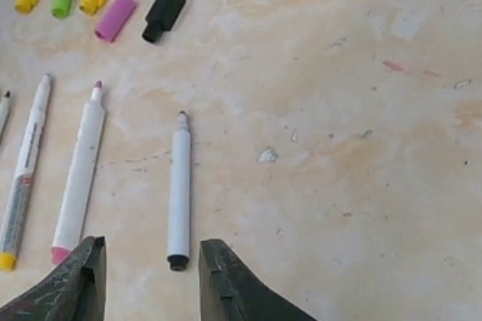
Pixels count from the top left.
What left-right shift would put the TCP in line with the white pen at column 13, row 225?
8.0 cm left
camera to the white pen at column 13, row 225 distance pls
30.7 cm
